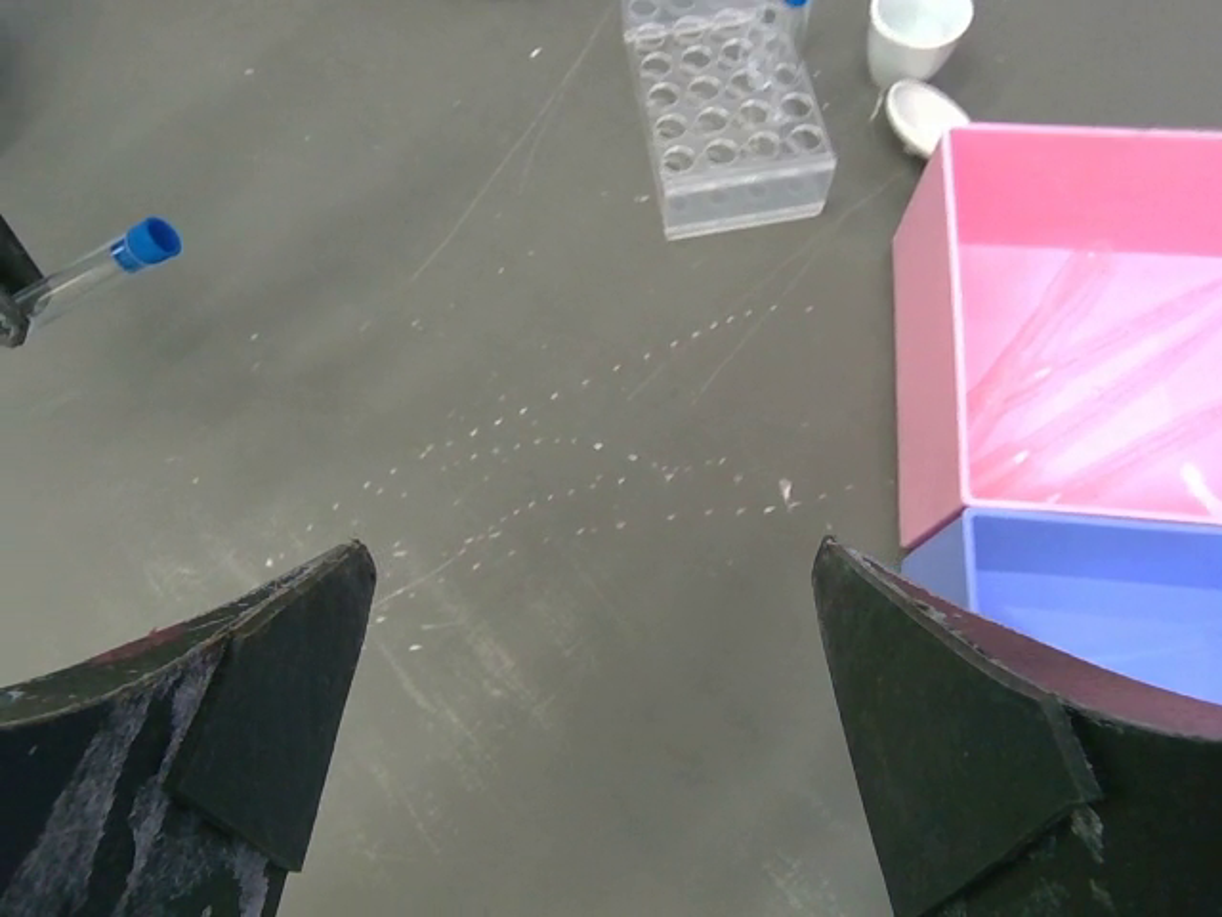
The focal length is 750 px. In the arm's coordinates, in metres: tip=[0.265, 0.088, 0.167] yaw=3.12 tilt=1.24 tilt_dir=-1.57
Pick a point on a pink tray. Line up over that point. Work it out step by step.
Pink tray: pixel (1058, 253)
Spot straight below the gripper: (617, 659)
Offset right in the picture ≈ 0.199 m
Offset up in the picture ≈ 0.175 m
Picture right, in the arm's axes = (cos(yaw), sin(yaw)) = (cos(3.12), sin(3.12)) = (-1.000, 0.022)
Picture up, in the arm's axes = (-sin(yaw), cos(yaw)) = (-0.022, -1.000)
Move = offset right * picture right + offset up * picture up = 0.199 * (-1.000, 0.022) + 0.175 * (-0.022, -1.000) = (-0.203, -0.171) m
Goal = tip + move = (0.265, 0.088) + (-0.203, -0.171) = (0.062, -0.083) m
Distance to move = sqrt((-0.203)^2 + (-0.171)^2) = 0.265 m
Lined up before moving (within 0.02 m)? 0.265 >= 0.02, so no
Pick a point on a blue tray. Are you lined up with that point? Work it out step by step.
Blue tray: pixel (1121, 593)
Spot straight below the gripper: (617, 659)
Offset right in the picture ≈ 0.194 m
Offset up in the picture ≈ 0.023 m
Picture right, in the arm's axes = (cos(yaw), sin(yaw)) = (cos(3.12), sin(3.12)) = (-1.000, 0.022)
Picture up, in the arm's axes = (-sin(yaw), cos(yaw)) = (-0.022, -1.000)
Move = offset right * picture right + offset up * picture up = 0.194 * (-1.000, 0.022) + 0.023 * (-0.022, -1.000) = (-0.195, -0.019) m
Goal = tip + move = (0.265, 0.088) + (-0.195, -0.019) = (0.070, 0.069) m
Distance to move = sqrt((-0.195)^2 + (-0.019)^2) = 0.196 m
Lined up (within 0.02 m)? 0.196 >= 0.02, so no
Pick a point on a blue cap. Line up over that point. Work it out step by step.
Blue cap: pixel (149, 243)
Spot straight below the gripper: (617, 659)
Offset right in the picture ≈ -0.145 m
Offset up in the picture ≈ 0.115 m
Picture right, in the arm's axes = (cos(yaw), sin(yaw)) = (cos(3.12), sin(3.12)) = (-1.000, 0.022)
Picture up, in the arm's axes = (-sin(yaw), cos(yaw)) = (-0.022, -1.000)
Move = offset right * picture right + offset up * picture up = -0.145 * (-1.000, 0.022) + 0.115 * (-0.022, -1.000) = (0.142, -0.118) m
Goal = tip + move = (0.265, 0.088) + (0.142, -0.118) = (0.407, -0.030) m
Distance to move = sqrt(0.142^2 + (-0.118)^2) = 0.185 m
Lined up before moving (within 0.02 m)? 0.185 >= 0.02, so no
